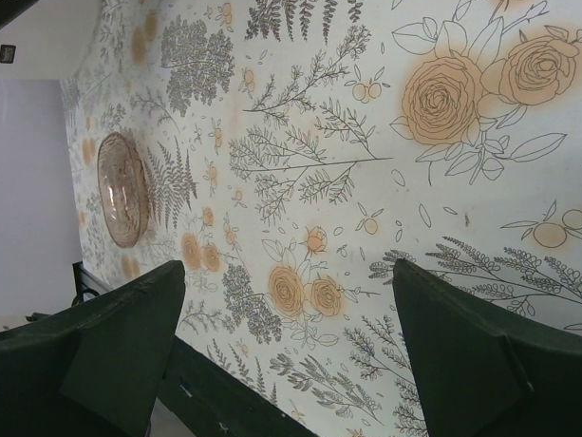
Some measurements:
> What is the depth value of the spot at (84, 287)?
76.7 centimeters, roughly.
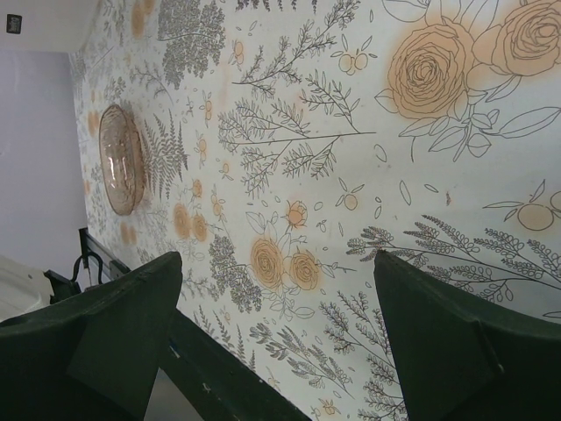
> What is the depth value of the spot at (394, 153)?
17.5 centimeters, roughly.
